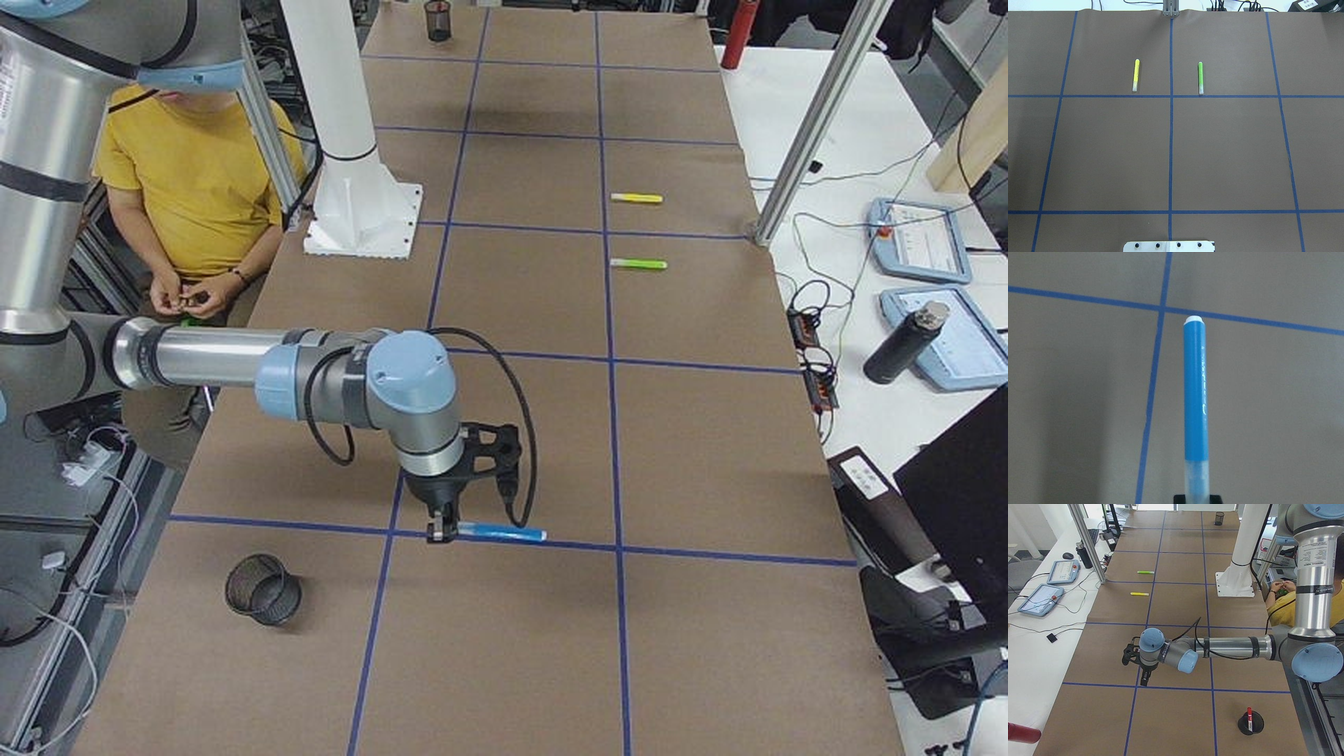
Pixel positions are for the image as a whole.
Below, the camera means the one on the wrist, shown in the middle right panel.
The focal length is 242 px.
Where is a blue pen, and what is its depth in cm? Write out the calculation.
Position in the image: (1196, 404)
Endpoints: (1184, 410), (1207, 409)
Size in the image = sqrt((1207 - 1184)^2 + (410 - 409)^2) = 23 px
True size ≈ 1.5 cm
Depth = focal length * true size / size in the image = 242 * 1.5 / 23 = 15.8 cm
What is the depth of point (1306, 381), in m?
0.436
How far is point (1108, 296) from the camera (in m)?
0.401
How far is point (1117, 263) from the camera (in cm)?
40.6
